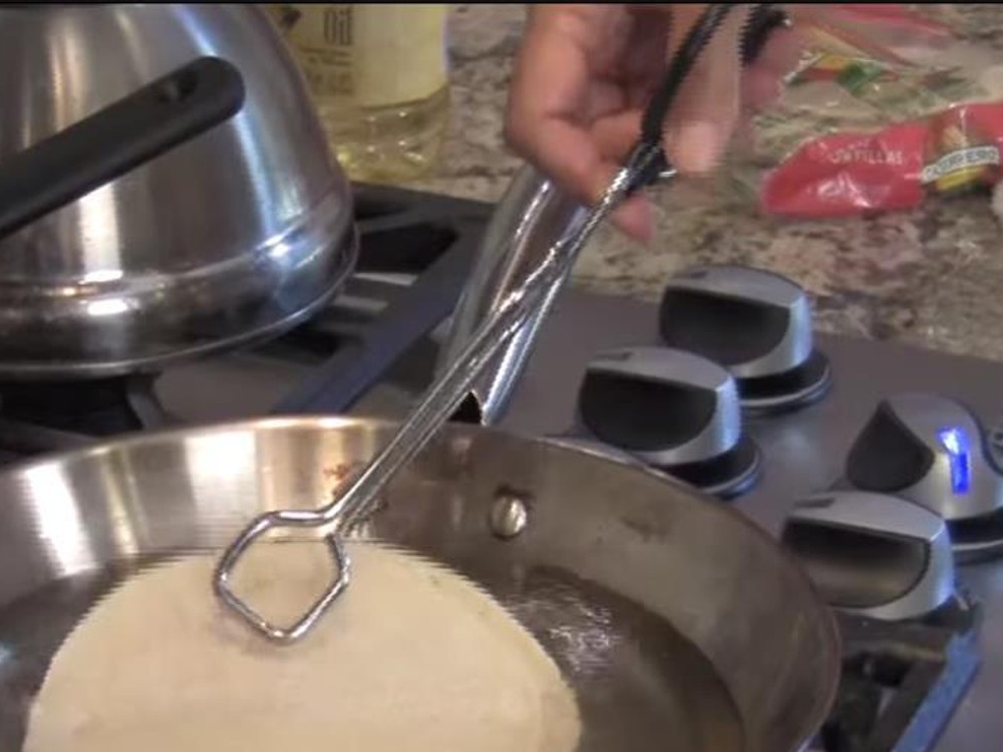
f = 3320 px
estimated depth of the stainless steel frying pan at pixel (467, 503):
1.06 m
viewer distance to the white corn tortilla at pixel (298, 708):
0.95 m
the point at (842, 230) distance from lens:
1.39 m
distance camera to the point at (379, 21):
1.45 m
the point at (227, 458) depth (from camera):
1.06 m
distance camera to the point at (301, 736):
0.94 m
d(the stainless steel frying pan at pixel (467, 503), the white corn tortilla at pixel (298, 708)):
0.13 m
